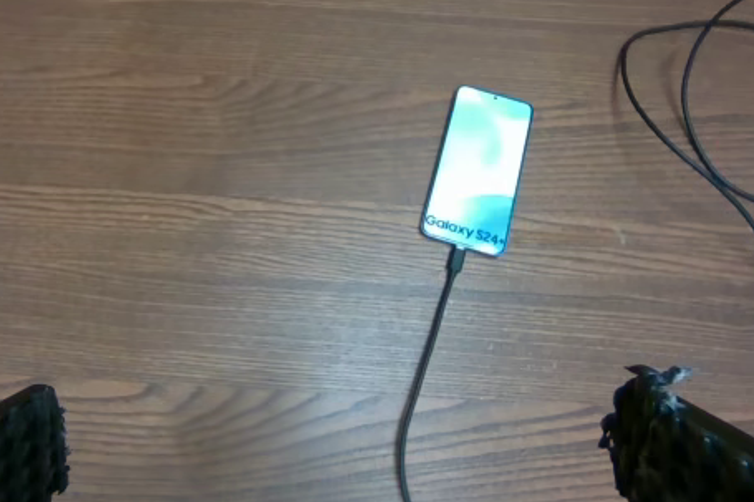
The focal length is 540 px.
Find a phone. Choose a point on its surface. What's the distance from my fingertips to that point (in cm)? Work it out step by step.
Where the fingertips would meet: at (317, 415), depth ≈ 9.5 cm
Phone: at (466, 217), depth ≈ 47.4 cm
Ahead = object depth - fingertip depth = 47.4 - 9.5 = 37.9 cm
Right of the fingertips ≈ 12.7 cm
Down from the fingertips ≈ -4.0 cm
Total distance = √(ahead² + right² + down²) = √(37.9² + 12.7² + (-4.0)²) = 40.2 cm
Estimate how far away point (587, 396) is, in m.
0.44
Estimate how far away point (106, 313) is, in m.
0.44
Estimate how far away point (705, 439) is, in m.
0.07
